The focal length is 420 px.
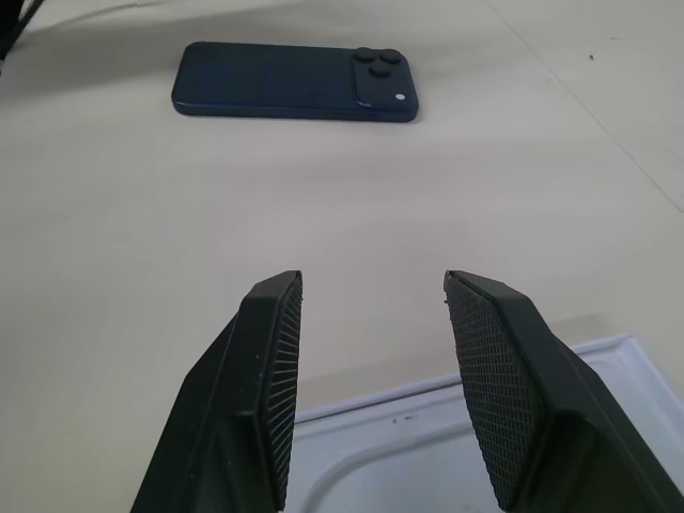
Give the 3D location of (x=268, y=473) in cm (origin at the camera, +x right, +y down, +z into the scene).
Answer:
(-1.0, 3.3, 6.4)

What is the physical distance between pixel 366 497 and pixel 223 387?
0.106 metres

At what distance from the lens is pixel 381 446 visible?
0.497 ft

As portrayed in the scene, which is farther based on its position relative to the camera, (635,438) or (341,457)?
(341,457)

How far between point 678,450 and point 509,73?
267 mm

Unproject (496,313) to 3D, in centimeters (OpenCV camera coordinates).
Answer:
(2.8, 1.0, 7.3)

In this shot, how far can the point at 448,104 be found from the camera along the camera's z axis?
0.290m

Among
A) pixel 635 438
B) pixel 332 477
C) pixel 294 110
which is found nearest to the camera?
pixel 635 438

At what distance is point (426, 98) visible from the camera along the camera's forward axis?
0.964 ft

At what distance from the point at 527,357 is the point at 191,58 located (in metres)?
0.297

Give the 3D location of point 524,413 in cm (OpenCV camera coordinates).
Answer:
(2.8, 2.3, 6.3)

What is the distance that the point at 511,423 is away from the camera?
0.066m

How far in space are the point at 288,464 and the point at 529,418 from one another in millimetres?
42

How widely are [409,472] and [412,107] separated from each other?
0.214m

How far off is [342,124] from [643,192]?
0.187 metres

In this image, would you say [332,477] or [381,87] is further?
[381,87]

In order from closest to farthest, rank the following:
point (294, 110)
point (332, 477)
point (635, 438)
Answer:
point (635, 438) < point (332, 477) < point (294, 110)

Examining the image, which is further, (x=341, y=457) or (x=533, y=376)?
(x=341, y=457)

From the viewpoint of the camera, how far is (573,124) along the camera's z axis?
284 millimetres

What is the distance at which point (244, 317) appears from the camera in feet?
0.238

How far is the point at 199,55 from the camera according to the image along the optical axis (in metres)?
0.288

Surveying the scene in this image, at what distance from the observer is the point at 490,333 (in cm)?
7.5

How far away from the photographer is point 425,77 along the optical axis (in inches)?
12.19
